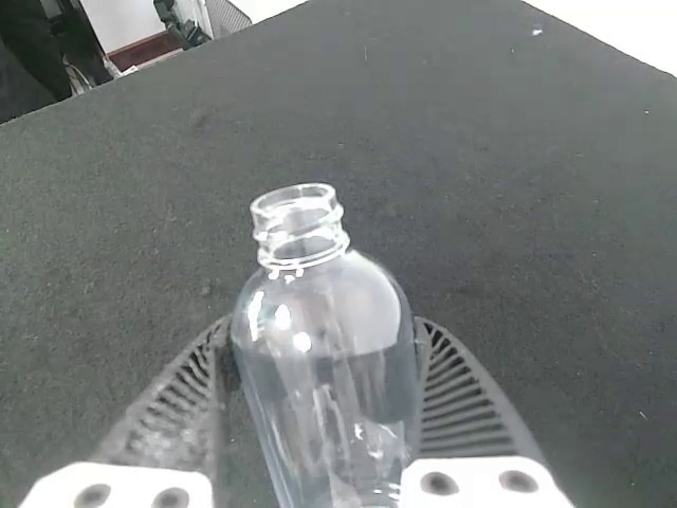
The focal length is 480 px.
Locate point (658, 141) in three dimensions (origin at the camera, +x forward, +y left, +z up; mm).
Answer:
(293, -198, 66)

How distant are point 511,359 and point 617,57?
23.4 cm

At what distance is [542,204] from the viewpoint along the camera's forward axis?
27.9cm

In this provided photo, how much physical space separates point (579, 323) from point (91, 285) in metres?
0.271

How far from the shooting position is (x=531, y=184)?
0.287 meters

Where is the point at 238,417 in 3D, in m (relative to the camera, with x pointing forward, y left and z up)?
(0.224, 0.044, -0.078)

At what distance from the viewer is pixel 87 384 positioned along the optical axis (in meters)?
0.256

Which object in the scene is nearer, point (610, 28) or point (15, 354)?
point (15, 354)

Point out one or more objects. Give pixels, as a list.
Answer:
- open bottle (317, 361)

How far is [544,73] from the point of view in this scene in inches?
12.98

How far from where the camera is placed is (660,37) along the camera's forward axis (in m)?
0.339

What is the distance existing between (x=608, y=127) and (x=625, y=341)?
0.461 feet

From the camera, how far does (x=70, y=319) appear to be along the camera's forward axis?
0.276m

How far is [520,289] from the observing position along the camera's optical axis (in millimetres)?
256

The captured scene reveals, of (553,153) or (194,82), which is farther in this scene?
(194,82)

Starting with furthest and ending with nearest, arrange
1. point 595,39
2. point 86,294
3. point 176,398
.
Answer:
point 595,39 → point 86,294 → point 176,398

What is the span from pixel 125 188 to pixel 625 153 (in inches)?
12.44

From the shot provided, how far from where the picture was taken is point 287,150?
0.321m
